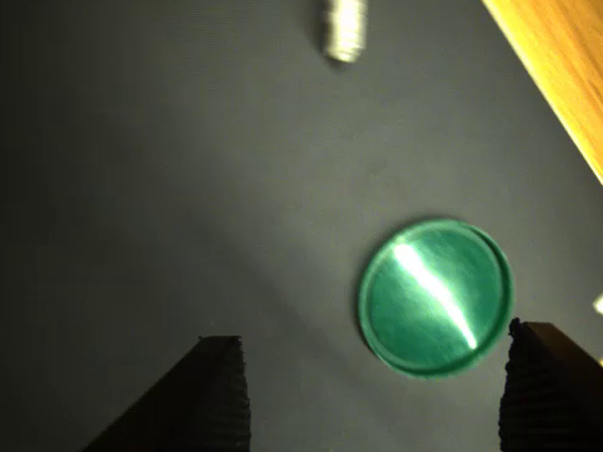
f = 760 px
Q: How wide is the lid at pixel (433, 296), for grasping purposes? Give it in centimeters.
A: That'd be about 7.0 centimeters.
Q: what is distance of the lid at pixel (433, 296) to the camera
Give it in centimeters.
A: It's 32.6 centimeters away.
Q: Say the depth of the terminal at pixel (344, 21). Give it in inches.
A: Approximately 11.1 inches.
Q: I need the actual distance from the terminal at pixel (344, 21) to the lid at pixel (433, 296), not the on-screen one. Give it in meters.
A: 0.118 meters
